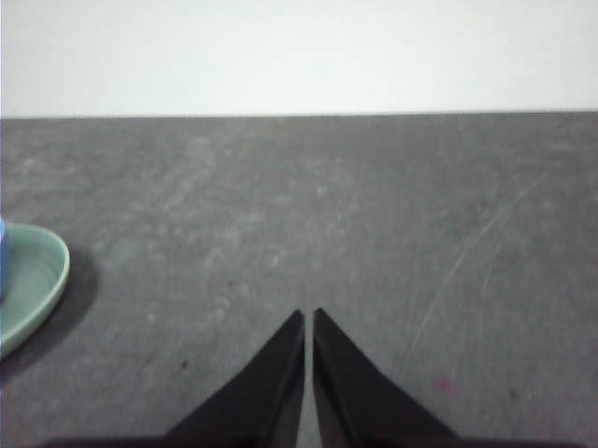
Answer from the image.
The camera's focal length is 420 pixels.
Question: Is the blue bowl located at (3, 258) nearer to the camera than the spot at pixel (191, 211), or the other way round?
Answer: The blue bowl located at (3, 258)

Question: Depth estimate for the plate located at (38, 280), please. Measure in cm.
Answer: 32.9 cm

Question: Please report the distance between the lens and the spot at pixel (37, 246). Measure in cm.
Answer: 35.6 cm

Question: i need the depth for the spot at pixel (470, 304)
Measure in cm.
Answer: 30.3 cm

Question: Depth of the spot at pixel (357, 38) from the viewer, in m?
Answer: 0.642 m

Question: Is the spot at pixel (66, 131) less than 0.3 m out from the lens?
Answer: No

